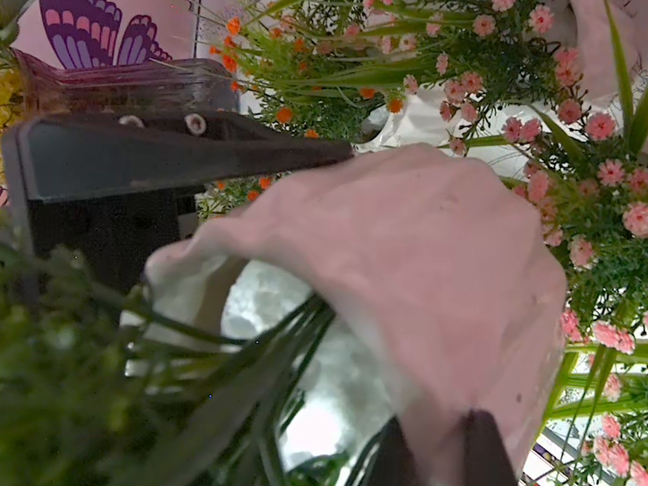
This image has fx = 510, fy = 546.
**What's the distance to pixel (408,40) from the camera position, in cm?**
roughly 24.6 centimeters

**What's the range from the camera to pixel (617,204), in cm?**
roughly 17.8 centimeters

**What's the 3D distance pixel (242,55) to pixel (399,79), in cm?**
roughly 10.4 centimeters

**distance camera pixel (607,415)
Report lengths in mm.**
roughly 207 millimeters

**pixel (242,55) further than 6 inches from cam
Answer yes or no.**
yes

